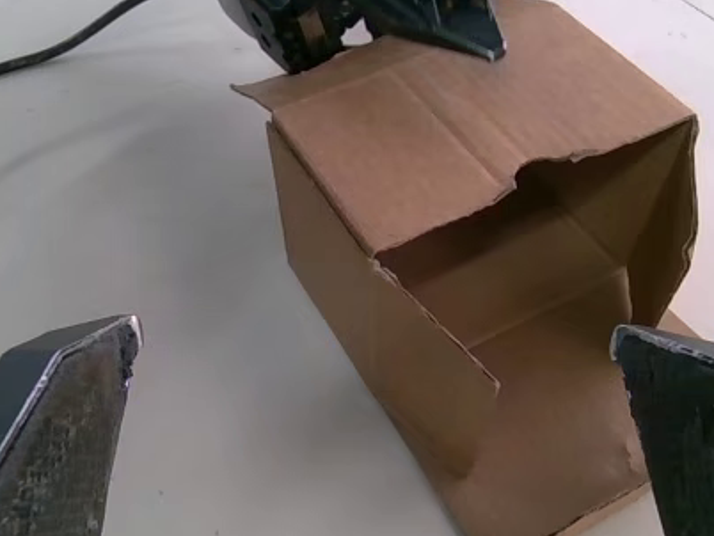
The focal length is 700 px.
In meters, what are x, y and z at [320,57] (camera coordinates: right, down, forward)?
(-0.012, -0.071, 0.238)

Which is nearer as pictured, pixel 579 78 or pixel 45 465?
pixel 45 465

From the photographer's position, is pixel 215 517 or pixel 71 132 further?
pixel 71 132

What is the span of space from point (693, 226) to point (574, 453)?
7.3 cm

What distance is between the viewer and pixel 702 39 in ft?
1.095

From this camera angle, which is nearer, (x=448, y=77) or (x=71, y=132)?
(x=448, y=77)

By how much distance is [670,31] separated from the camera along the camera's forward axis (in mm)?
341

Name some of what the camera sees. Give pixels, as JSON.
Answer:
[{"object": "box", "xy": [468, 249]}]

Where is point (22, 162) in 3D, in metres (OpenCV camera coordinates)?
(-0.152, -0.048, 0.309)

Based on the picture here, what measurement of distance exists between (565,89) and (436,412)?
9.8 cm

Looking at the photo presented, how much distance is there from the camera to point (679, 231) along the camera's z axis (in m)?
0.202

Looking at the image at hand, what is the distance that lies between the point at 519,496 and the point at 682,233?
0.088m

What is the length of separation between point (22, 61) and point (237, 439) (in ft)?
0.778

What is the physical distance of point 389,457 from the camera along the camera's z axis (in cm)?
21.4

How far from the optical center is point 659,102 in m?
0.197

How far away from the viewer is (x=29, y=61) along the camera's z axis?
0.342 metres

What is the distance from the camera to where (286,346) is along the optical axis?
0.241m

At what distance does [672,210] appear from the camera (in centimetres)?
20.8
